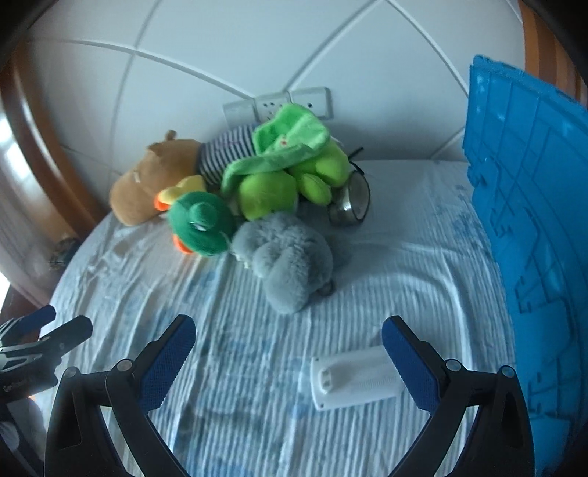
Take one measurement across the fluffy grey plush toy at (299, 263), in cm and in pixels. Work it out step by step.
Actual size ≈ 13.1 cm
Edges: (264, 217), (322, 294)
Size in pixels = sqrt((322 - 264)^2 + (294 - 217)^2) = 96 px
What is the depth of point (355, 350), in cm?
24.3
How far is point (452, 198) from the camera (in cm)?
36.9
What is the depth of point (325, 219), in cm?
38.7
